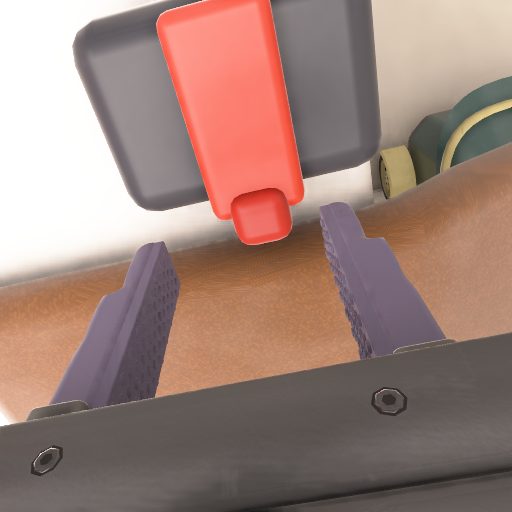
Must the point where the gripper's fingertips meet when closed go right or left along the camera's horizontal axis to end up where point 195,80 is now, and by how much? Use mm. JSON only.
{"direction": "left", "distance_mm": 21}

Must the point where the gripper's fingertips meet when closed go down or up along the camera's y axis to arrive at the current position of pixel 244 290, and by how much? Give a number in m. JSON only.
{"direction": "down", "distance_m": 0.023}

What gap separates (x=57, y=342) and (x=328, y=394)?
0.784ft

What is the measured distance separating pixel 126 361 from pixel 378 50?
96.0 cm

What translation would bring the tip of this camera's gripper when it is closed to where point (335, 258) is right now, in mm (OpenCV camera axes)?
(26, 4, -32)

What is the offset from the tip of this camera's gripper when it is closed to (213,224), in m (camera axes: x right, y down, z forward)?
(-0.024, -0.017, 0.116)

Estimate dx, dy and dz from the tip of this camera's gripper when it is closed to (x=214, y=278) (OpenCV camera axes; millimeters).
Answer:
(-20, 16, 87)

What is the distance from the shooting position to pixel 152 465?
0.057 m

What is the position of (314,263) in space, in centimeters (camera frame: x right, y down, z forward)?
(3.3, 0.4, 23.5)

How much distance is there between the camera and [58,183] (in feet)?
0.827

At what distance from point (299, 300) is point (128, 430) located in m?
0.187

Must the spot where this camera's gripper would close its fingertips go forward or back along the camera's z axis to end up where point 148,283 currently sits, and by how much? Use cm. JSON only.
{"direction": "back", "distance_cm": 2.6}

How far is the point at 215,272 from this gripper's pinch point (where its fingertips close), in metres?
0.090

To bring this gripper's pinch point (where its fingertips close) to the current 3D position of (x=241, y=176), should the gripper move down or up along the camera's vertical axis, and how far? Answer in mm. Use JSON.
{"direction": "up", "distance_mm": 32}

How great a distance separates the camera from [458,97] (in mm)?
943

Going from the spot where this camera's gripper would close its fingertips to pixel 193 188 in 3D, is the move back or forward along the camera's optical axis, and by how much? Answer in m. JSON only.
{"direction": "forward", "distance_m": 0.048}

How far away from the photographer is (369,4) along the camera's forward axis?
16.9 cm

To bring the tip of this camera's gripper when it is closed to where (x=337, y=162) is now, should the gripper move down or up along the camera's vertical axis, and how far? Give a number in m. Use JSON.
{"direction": "up", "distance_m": 0.041}

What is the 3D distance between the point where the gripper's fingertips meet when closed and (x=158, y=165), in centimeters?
7.0

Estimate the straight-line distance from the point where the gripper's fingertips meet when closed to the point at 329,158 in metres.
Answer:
0.071
